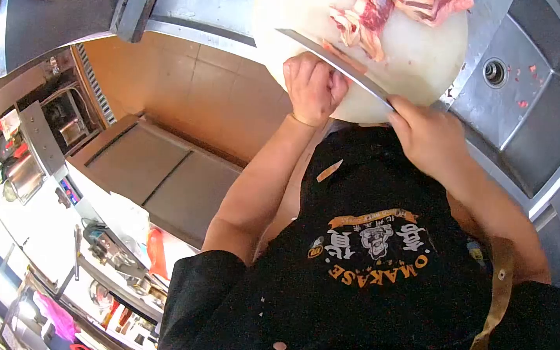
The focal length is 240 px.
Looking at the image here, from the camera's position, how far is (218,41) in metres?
0.46

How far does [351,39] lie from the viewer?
1.114 feet

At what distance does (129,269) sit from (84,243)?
722mm

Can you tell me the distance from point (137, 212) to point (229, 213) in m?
0.99

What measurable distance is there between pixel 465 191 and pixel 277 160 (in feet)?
0.95

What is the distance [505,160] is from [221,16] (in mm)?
994

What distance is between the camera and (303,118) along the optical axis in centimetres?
39.1

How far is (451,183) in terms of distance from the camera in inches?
9.78

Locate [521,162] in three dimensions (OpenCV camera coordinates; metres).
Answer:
(0.914, -0.069, 0.562)

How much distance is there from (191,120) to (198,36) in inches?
39.94

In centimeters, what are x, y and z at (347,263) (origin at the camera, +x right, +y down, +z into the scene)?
(7.4, 9.8, 24.5)

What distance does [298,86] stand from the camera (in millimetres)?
361

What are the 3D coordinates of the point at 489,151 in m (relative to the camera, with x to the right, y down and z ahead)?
(0.720, -0.094, 0.595)

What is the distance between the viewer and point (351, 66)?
0.35 meters

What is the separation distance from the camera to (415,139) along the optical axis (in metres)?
0.27

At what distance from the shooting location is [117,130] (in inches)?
51.67

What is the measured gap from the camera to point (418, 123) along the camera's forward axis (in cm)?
26.2
